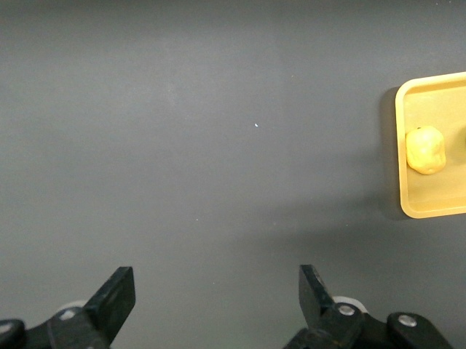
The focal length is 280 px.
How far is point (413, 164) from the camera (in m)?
0.527
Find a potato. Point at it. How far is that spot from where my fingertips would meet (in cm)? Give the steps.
Where the fingertips would meet: pixel (217, 284), depth ≈ 16.4 cm
Potato: pixel (424, 150), depth ≈ 50.5 cm
Ahead = object depth - fingertip depth = 50.5 - 16.4 = 34.1 cm
Right of the fingertips ≈ 35.1 cm
Down from the fingertips ≈ -11.1 cm
Distance = sqrt(ahead^2 + right^2 + down^2) = sqrt(34.1^2 + 35.1^2 + (-11.1)^2) = 50.2 cm
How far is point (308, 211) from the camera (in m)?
0.576
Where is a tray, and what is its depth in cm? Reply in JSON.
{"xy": [437, 209], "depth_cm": 54.8}
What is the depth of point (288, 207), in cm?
57.6
